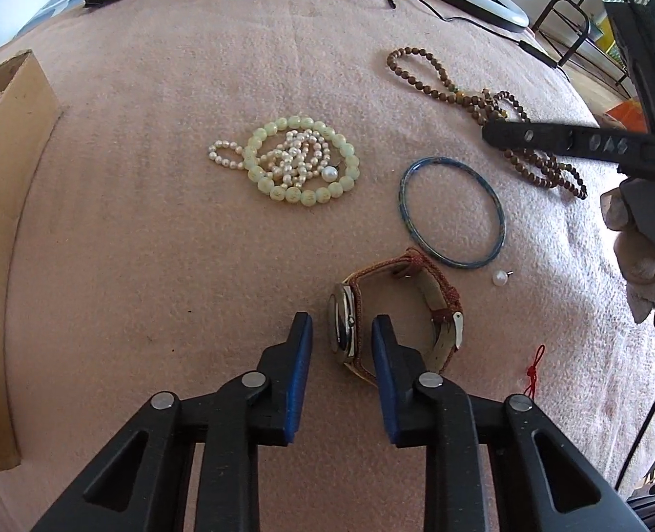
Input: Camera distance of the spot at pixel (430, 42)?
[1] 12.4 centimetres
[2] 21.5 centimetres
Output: 2
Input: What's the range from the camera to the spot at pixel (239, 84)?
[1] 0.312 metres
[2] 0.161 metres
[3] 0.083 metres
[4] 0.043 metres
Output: 2
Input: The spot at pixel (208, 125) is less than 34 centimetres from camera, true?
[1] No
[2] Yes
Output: 2
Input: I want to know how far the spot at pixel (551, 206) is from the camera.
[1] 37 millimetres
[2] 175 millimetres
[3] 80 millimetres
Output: 2
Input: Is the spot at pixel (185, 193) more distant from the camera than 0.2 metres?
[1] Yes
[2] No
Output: 2
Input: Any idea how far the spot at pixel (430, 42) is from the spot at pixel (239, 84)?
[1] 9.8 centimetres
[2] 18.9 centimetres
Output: 2
